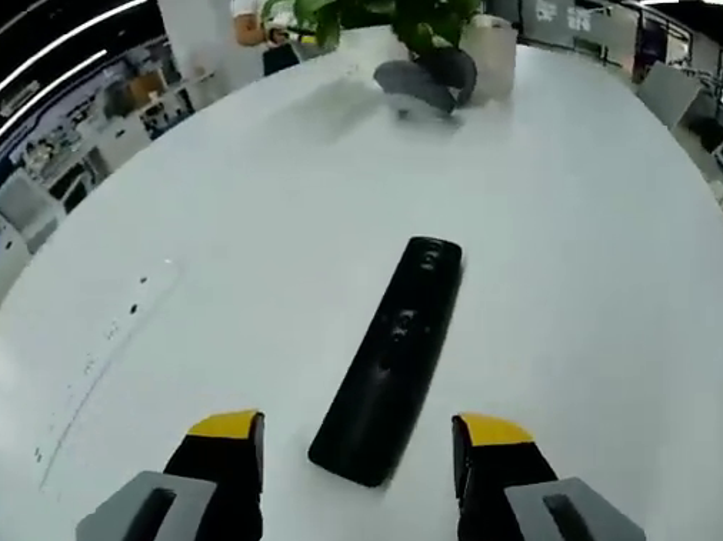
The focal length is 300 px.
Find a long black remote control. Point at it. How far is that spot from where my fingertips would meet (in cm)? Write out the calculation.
Where the fingertips would meet: pixel (356, 380), depth ~ 12.4 cm
Long black remote control: pixel (362, 438), depth ~ 12.6 cm
Forward = object depth - fingertip depth = 12.6 - 12.4 = 0.2 cm
Right of the fingertips ~ 0.2 cm
Down from the fingertips ~ 3.3 cm
Straight-line distance = sqrt(forward**2 + right**2 + down**2) = sqrt(0.2**2 + 0.2**2 + 3.3**2) = 3.3 cm
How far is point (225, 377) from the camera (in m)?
0.17
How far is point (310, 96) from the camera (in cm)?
52.8
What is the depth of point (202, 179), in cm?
36.0
